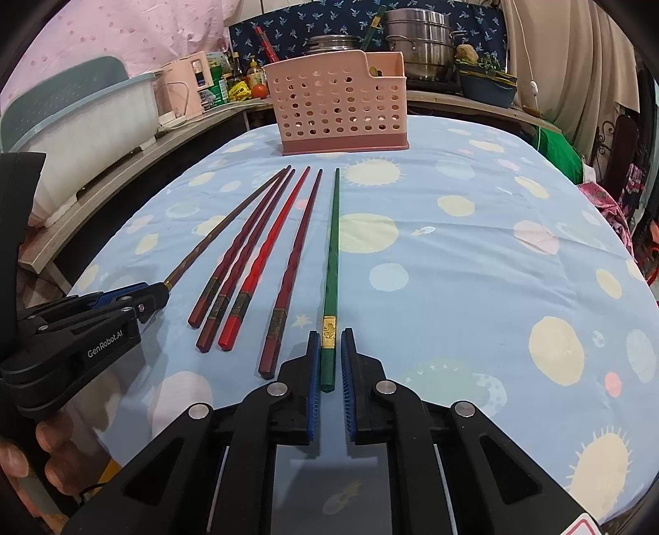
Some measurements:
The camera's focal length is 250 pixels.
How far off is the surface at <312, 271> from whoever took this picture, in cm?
approx. 17.0 cm
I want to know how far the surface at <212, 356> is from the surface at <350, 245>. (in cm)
approx. 12.0 cm
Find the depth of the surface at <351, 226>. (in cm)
approx. 20.1 cm
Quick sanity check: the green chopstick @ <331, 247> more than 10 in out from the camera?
no
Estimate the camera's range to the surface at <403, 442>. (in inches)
approx. 2.1 in
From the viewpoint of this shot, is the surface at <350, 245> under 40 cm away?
yes
